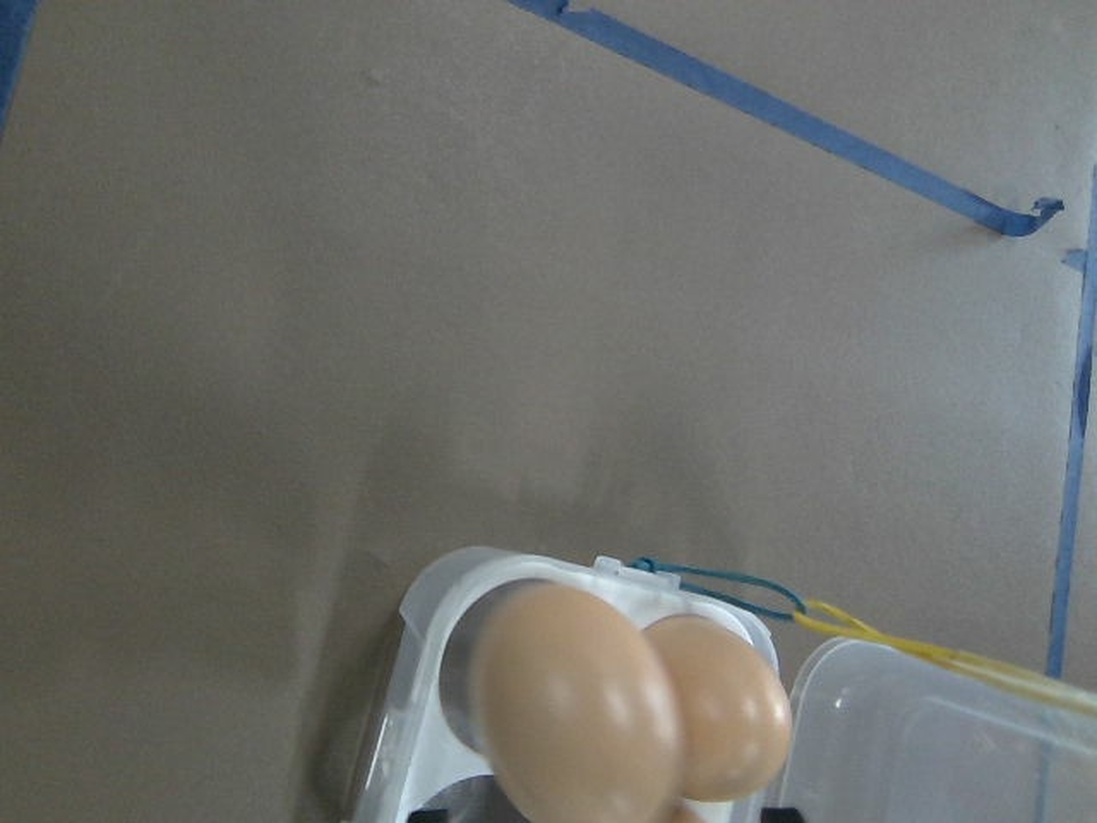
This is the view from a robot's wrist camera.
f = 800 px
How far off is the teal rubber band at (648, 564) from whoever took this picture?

245 mm

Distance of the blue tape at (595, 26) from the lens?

243 mm

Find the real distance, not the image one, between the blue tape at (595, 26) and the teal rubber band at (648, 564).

165 mm

